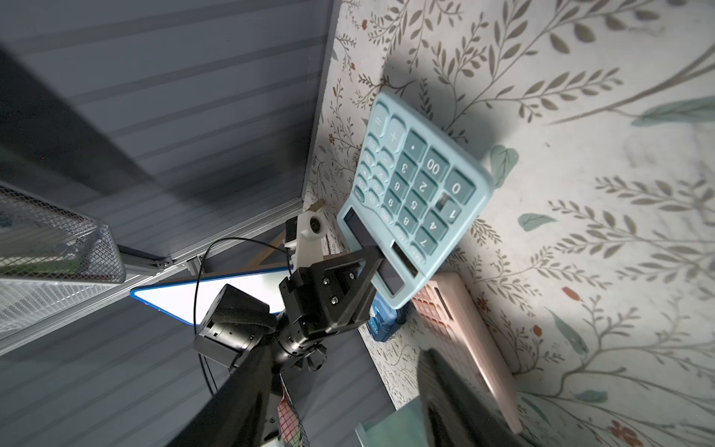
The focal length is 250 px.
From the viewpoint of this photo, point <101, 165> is 32 cm away.
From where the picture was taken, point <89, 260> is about 31 cm away.
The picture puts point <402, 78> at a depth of 21 cm.
